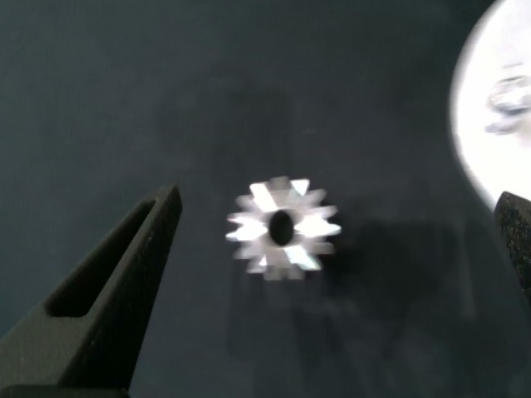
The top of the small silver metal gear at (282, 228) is 2.5 cm above the table.
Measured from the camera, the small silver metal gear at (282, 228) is 16.8 cm away.
